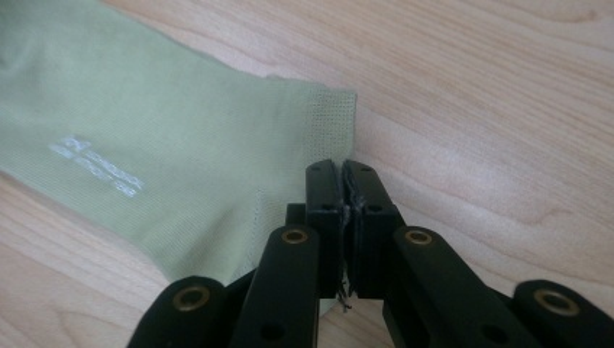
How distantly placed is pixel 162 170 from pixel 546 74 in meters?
0.170

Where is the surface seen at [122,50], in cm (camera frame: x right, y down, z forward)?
(-8.3, -5.5, 14.0)

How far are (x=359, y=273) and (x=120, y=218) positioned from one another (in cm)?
9.3

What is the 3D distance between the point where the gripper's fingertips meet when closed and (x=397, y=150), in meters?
0.040

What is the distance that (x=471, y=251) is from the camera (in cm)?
12.5

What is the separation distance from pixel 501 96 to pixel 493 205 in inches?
1.97

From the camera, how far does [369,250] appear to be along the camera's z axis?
0.250 ft

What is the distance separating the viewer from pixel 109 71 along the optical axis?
138 mm

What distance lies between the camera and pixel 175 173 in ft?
0.357

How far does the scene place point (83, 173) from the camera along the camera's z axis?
12.5cm

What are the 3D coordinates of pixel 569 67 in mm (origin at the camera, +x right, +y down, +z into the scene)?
(122, -49, 144)

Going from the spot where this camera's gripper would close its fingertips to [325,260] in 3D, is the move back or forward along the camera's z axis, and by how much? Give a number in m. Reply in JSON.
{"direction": "back", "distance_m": 0.035}

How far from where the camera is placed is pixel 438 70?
14.3 cm

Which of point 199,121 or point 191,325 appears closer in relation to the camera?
point 191,325

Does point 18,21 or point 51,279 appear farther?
point 18,21

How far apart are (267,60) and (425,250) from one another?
0.360 feet

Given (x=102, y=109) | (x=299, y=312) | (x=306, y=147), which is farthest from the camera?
(x=102, y=109)

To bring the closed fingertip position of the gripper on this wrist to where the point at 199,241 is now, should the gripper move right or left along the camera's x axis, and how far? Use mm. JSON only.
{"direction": "left", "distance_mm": 43}

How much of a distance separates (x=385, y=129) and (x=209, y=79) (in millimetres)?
80

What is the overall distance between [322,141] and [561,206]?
10.6cm

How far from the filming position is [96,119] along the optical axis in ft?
0.441

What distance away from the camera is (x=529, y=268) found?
0.405ft

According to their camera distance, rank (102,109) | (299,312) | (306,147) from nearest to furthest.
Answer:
1. (299,312)
2. (306,147)
3. (102,109)

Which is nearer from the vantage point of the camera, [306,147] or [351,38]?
[306,147]

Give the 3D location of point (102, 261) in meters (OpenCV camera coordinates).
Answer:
(-0.080, 0.034, 0.122)

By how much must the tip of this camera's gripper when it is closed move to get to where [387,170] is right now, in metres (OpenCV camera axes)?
(0.025, -0.008, 0.019)

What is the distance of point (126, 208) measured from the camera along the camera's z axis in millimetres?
107
